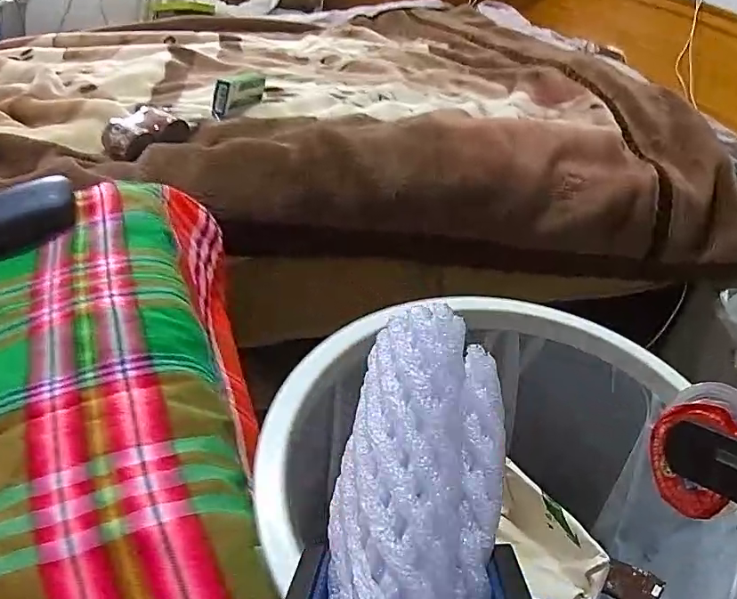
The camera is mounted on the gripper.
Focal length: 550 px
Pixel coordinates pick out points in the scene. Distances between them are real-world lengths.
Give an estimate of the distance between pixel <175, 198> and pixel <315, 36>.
1.208m
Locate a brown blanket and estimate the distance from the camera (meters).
<419, 151>, 0.646m
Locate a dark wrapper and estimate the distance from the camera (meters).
<143, 131>, 0.651m
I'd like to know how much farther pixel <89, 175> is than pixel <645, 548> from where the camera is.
0.283m
